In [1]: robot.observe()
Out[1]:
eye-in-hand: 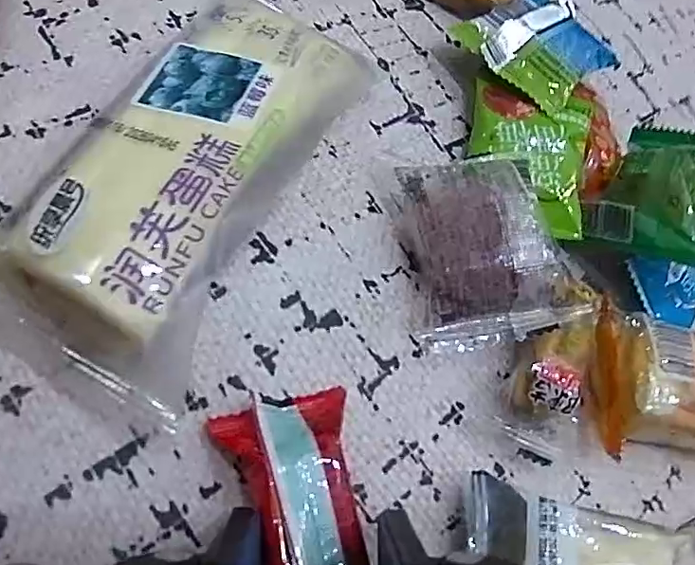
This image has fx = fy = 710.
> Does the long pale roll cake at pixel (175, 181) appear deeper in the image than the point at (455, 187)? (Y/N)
N
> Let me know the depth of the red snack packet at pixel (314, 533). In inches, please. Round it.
Roughly 5 inches from the viewpoint.
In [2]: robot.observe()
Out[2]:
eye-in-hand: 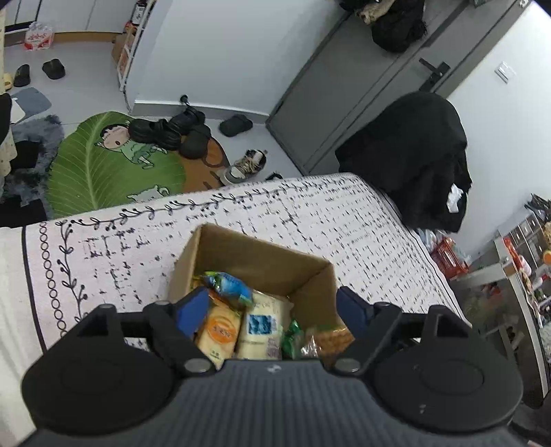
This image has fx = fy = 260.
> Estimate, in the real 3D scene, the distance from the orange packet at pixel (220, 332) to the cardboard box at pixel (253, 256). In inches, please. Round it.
Approximately 3 inches.
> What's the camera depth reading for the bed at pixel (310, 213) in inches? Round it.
Looks like 19 inches.
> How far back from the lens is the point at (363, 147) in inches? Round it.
Maybe 29 inches.
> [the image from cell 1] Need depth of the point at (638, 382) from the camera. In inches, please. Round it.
I'd estimate 8 inches.
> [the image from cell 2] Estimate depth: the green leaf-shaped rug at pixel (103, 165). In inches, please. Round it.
About 31 inches from the camera.
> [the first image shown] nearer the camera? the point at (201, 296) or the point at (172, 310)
The point at (172, 310), by the look of it.
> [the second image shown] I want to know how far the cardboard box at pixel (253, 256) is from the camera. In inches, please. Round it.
About 10 inches from the camera.
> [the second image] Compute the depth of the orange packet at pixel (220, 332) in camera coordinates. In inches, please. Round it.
The orange packet at pixel (220, 332) sits about 9 inches away.
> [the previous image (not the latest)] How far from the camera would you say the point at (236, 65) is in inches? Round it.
It's about 7 inches away.
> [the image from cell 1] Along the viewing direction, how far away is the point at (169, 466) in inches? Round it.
That's 6 inches.
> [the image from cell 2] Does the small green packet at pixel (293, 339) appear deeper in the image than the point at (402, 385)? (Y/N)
Y
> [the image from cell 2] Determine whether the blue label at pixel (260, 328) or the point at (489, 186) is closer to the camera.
It's the blue label at pixel (260, 328).
